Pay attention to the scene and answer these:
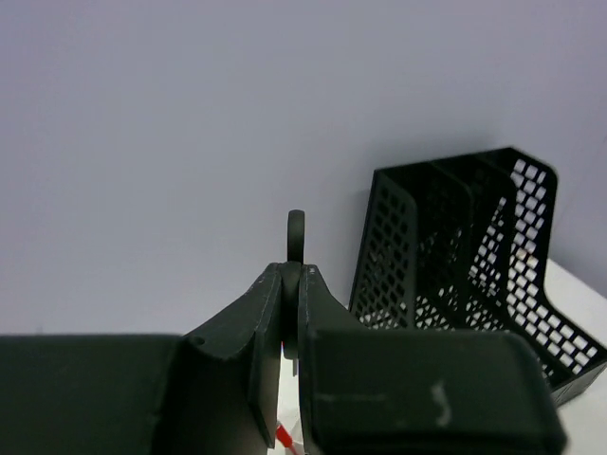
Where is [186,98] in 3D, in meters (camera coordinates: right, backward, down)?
(-0.112, -0.344, -0.125)

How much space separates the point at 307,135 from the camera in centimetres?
42.1

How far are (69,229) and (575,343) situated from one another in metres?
0.662

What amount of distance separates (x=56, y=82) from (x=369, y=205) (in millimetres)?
350

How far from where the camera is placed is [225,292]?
0.503 meters

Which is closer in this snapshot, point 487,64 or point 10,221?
point 10,221

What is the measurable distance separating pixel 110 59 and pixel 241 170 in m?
0.159

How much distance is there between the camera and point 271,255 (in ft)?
1.642

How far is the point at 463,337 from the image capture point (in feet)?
0.110

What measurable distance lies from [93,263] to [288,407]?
0.979ft

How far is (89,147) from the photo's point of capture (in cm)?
33.3

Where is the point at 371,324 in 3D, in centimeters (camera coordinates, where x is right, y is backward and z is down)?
(9.7, -54.9, 13.7)

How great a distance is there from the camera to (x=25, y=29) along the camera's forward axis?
0.269 m

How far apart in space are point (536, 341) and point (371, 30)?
0.518 metres

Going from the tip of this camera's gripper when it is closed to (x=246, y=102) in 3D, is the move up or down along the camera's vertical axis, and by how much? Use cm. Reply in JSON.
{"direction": "up", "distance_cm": 14.6}

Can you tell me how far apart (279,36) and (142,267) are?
291 millimetres

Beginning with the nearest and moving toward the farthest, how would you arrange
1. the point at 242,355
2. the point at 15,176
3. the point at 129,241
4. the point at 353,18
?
the point at 242,355 → the point at 15,176 → the point at 353,18 → the point at 129,241

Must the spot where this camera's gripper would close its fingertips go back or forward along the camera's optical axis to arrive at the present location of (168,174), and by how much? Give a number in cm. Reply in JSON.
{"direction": "forward", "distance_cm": 22.8}

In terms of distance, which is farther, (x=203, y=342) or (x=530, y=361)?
(x=203, y=342)

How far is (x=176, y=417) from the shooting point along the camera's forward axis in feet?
0.125

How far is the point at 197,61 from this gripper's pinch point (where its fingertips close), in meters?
0.265

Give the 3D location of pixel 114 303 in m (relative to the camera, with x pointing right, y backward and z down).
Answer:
(-0.229, -0.439, 0.085)

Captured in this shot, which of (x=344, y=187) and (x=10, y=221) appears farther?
(x=344, y=187)

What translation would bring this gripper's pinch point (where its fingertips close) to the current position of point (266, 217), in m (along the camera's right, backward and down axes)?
(-0.043, -0.312, -0.035)

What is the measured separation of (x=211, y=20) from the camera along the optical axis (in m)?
0.318

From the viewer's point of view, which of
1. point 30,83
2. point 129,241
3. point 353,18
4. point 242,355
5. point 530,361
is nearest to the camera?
point 530,361

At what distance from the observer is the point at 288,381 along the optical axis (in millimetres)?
516
